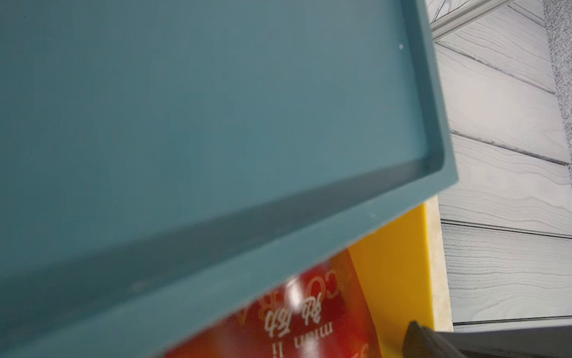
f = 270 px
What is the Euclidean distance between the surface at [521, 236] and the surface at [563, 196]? About 10 cm.
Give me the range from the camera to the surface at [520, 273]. About 57 cm.
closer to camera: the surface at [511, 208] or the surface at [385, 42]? The surface at [385, 42].
